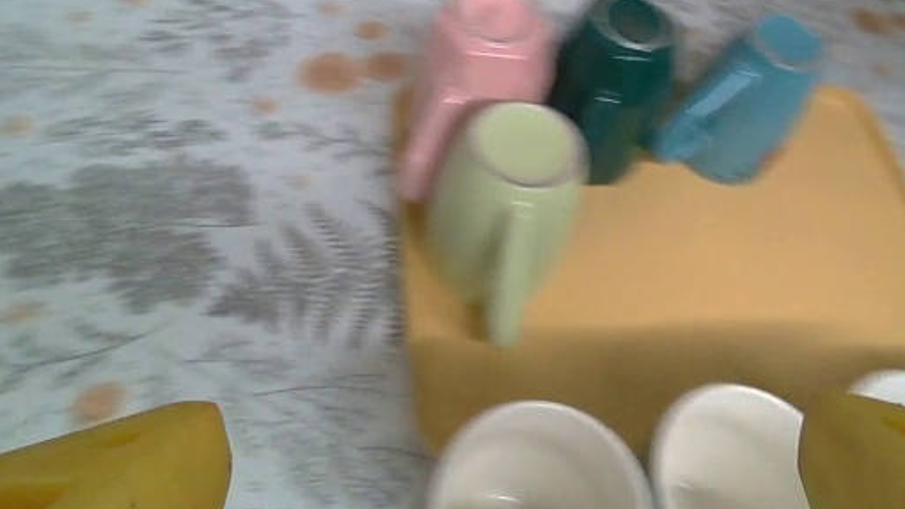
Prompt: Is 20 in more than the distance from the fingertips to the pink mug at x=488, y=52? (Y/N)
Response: Y

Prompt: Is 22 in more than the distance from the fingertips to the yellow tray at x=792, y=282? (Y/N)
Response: Y

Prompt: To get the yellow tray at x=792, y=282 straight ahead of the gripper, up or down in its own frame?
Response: down

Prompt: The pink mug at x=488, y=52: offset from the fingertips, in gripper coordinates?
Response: 0.4 in left / 1.2 in down / 11.5 in forward

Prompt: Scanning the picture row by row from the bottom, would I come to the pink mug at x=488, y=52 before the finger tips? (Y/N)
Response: N

